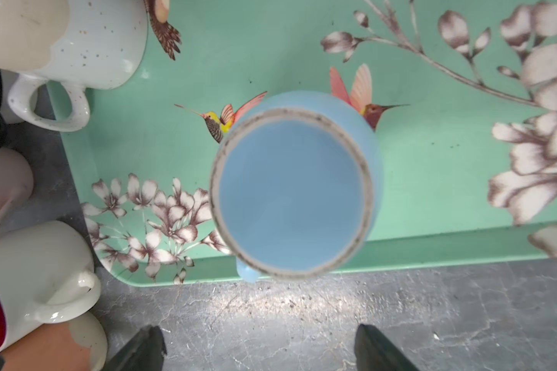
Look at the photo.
Prompt: Which way would a fan aimed from the handle seen at <27, 82> at the blue mug seen at <296, 172> push the air, right or left as seen by the camera? Answer in JSON.
Response: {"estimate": "right"}

Prompt: With the camera's rightward direction counted as positive, is the sideways correction the gripper needs to line up with the handle seen at <27, 82> negative or positive? Answer in JSON.
Response: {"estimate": "negative"}

Prompt: Comparing closeness to the camera, which of these claims is a mistake: the handle seen at <27, 82> is nearer or the blue mug seen at <296, 172> is nearer? Answer in JSON.
Response: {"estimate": "the handle is nearer"}

Prompt: In a copy of this image mirrored top-to-bottom, is the blue mug seen at <296, 172> to the right or left of the speckled cream mug seen at <45, 20>? Answer in JSON.
Response: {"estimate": "right"}

Prompt: If a second camera were placed far out along the first camera's view direction, facing back at it, which object would it see as closer, the handle seen at <27, 82> or the blue mug seen at <296, 172>? Answer in JSON.
Response: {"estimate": "the handle"}

Prompt: Reading the photo right to left like a line of Arabic text, do you come to the speckled cream mug seen at <45, 20> before or after the photo's centre? Answer in JSON.
Response: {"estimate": "after"}

